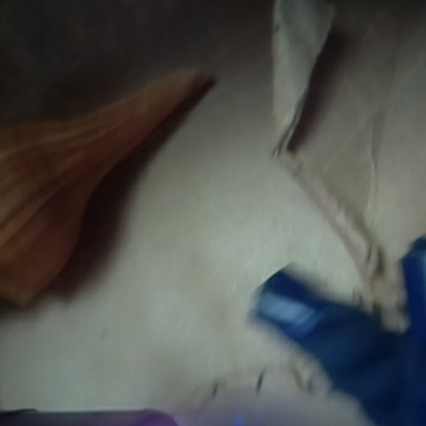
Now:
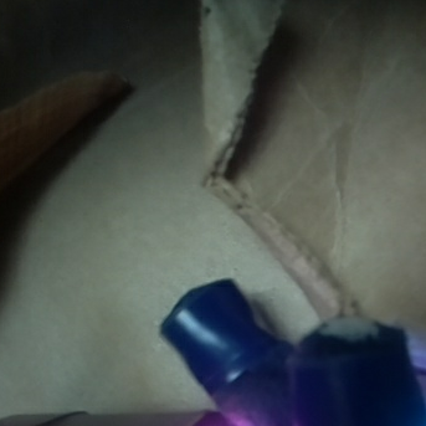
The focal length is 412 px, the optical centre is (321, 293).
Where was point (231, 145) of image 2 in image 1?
[292, 126]
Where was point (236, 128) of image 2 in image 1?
[296, 113]
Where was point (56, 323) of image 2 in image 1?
[157, 266]
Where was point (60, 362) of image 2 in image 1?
[160, 295]
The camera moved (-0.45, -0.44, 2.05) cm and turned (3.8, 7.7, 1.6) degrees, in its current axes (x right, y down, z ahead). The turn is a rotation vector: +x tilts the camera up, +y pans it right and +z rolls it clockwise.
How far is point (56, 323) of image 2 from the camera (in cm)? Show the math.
Match in image 1: (157, 266)
Lens distortion: too large to triangulate
Depth ≈ 7.6 cm
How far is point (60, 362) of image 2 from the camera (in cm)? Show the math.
Match in image 1: (160, 295)
Lens distortion: too large to triangulate
Depth ≈ 7.5 cm
